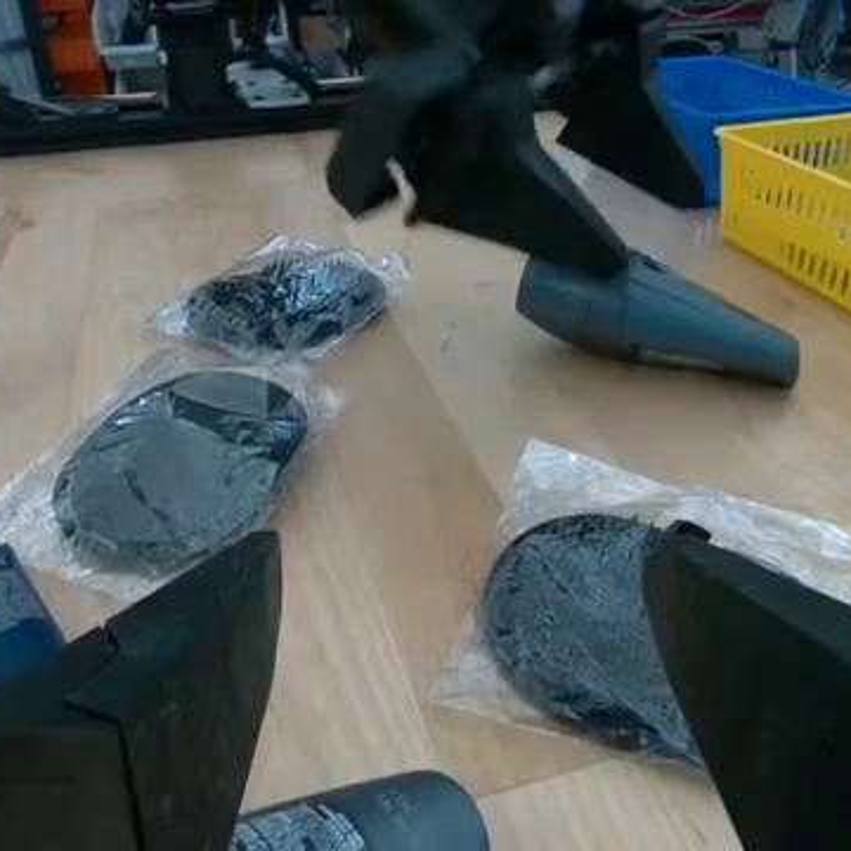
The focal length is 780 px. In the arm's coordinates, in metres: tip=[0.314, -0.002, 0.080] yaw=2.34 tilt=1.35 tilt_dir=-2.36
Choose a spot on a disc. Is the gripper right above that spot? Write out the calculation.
Disc: pixel (596, 601)
Where the gripper would land: (457, 842)
Offset right in the picture ≈ 0.042 m
Offset up in the picture ≈ 0.066 m
Picture right, in the arm's axes = (cos(yaw), sin(yaw)) = (cos(2.34), sin(2.34)) = (-0.696, 0.718)
Picture up, in the arm's axes = (-sin(yaw), cos(yaw)) = (-0.718, -0.696)
Move = offset right · picture right + offset up · picture up = 0.042 · (-0.696, 0.718) + 0.066 · (-0.718, -0.696) = (-0.077, -0.016) m
New position = tip + move = (0.314, -0.002) + (-0.077, -0.016) = (0.237, -0.018) m
Length of the move = √((-0.077)² + (-0.016)²) = 0.079 m
Lined up (within 0.02 m)? 0.079 ≥ 0.02, so no
